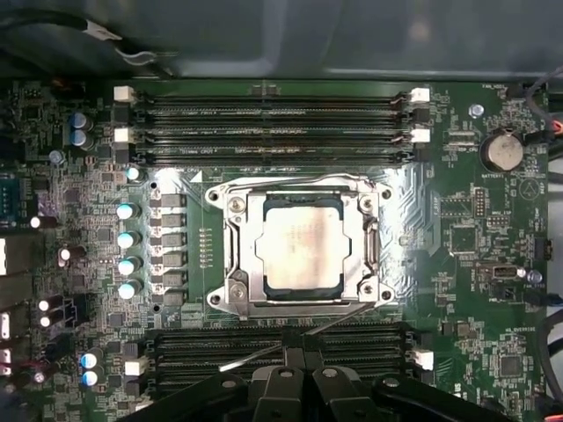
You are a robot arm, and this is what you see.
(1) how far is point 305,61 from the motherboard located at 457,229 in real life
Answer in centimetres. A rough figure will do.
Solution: Somewhere around 13 centimetres.
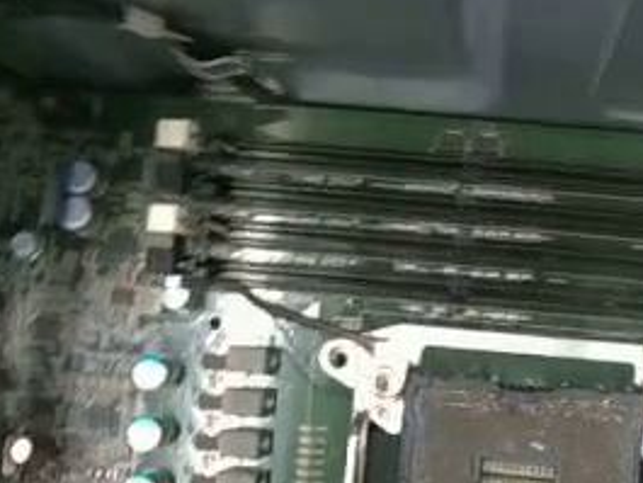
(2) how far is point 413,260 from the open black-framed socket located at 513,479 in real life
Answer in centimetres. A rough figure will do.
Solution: Somewhere around 6 centimetres.
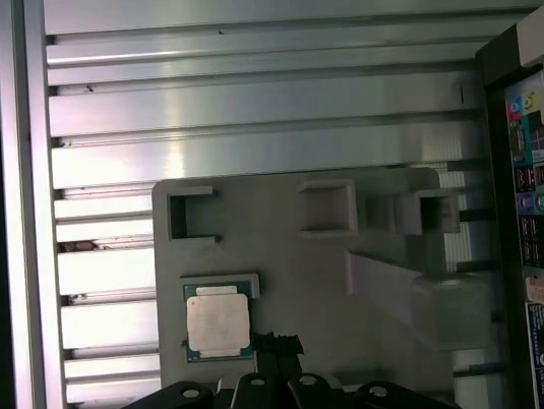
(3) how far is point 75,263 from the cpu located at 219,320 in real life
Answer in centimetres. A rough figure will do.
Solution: Somewhere around 12 centimetres.
